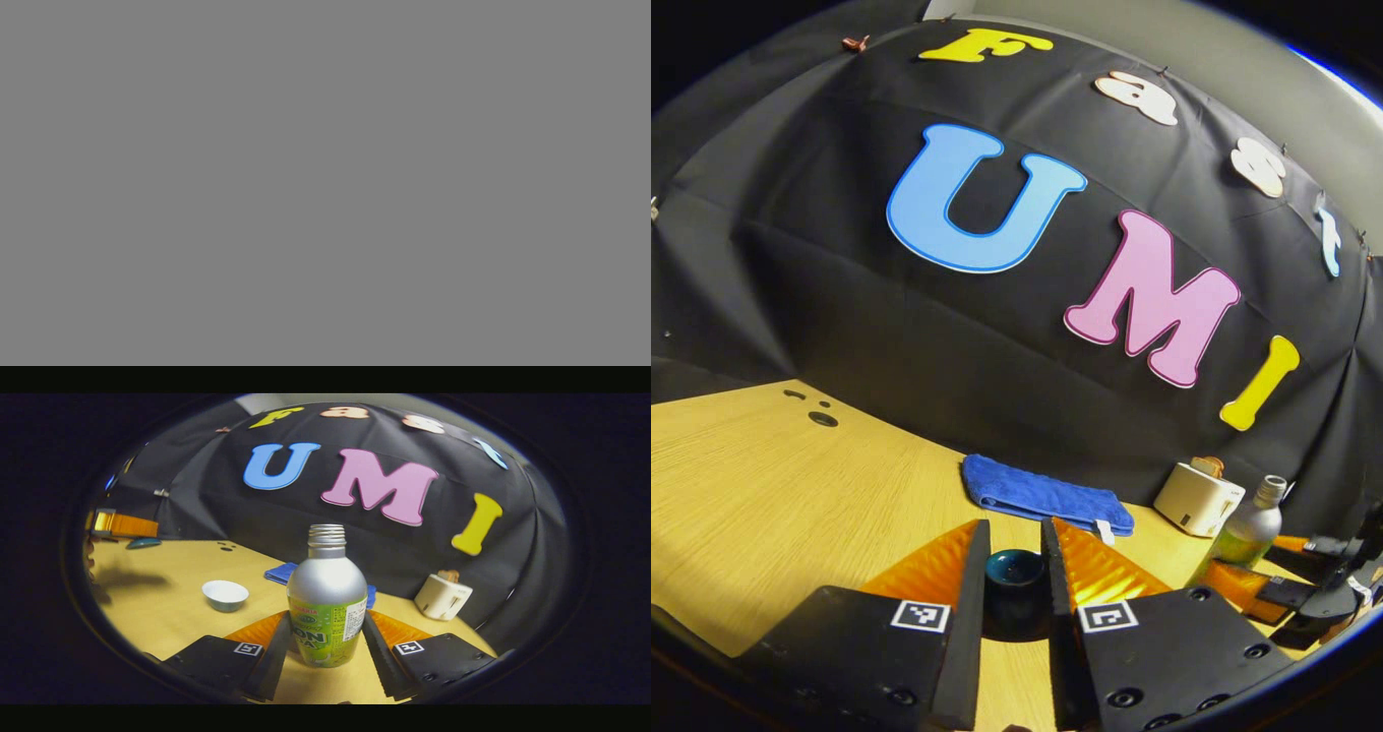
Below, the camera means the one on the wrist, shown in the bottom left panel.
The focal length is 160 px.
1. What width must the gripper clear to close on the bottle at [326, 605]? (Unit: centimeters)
6.3 cm.
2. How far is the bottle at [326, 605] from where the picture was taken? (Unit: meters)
0.103 m.
